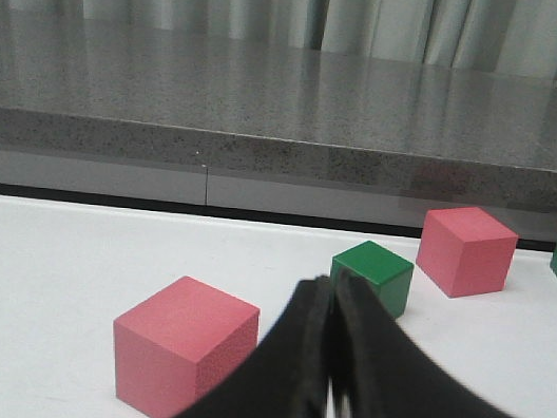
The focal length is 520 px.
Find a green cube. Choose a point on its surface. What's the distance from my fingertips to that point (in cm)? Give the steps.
Where the fingertips would meet: pixel (329, 341), depth ≈ 11.6 cm
Green cube: pixel (387, 272), depth ≈ 40.4 cm
Ahead = object depth - fingertip depth = 40.4 - 11.6 = 28.8 cm
Right of the fingertips ≈ 4.5 cm
Down from the fingertips ≈ 2.8 cm
Total distance = √(ahead² + right² + down²) = √(28.8² + 4.5² + 2.8²) = 29.3 cm
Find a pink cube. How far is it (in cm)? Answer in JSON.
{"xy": [180, 341], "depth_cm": 29.2}
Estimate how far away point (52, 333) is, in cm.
37.0
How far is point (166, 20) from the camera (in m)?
1.062
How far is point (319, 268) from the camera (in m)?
0.488
